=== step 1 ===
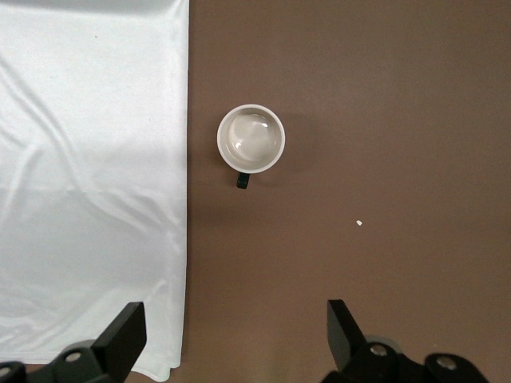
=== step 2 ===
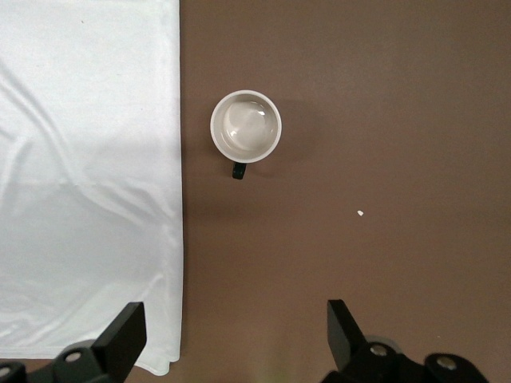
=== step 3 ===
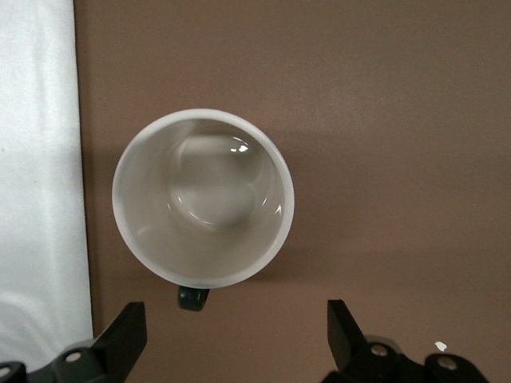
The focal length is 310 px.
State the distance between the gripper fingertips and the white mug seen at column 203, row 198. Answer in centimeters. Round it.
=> Roughly 10 centimetres.
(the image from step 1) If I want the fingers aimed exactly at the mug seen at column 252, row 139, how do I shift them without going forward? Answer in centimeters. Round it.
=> 1 centimetre to the right; 11 centimetres up.
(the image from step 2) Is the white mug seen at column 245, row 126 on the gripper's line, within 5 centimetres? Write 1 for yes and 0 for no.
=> 0
